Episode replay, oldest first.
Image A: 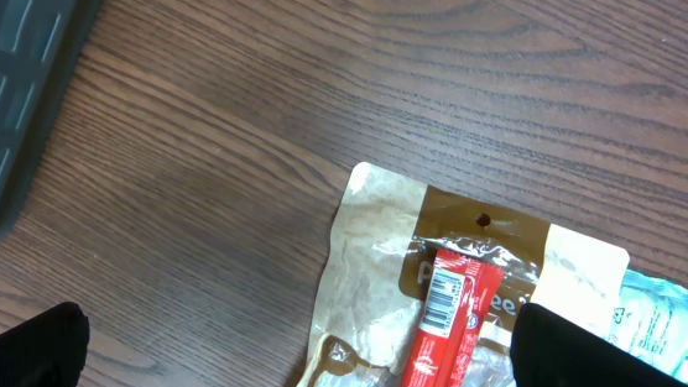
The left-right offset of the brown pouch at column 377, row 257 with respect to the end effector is 5.0 cm to the right.
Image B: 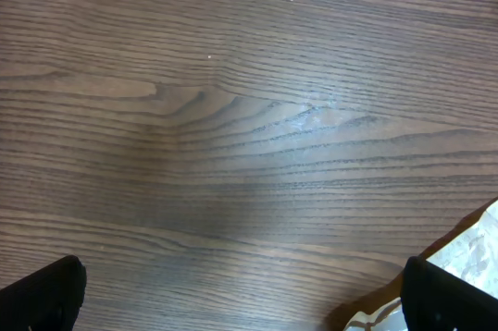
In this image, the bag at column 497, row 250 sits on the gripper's right.
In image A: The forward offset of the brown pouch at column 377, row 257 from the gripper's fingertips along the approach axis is 12.2 cm.
